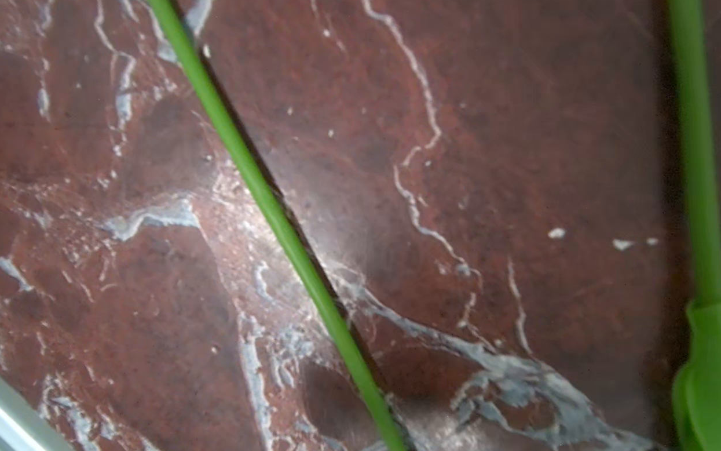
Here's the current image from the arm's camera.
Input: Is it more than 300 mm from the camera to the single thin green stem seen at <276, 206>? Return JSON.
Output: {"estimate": false}
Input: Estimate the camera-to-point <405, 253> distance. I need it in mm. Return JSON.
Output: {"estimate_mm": 105}
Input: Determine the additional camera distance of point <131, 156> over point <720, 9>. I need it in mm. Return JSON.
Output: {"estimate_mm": 29}
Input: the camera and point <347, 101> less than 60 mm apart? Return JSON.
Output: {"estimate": false}
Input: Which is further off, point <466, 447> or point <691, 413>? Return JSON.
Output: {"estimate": "point <466, 447>"}
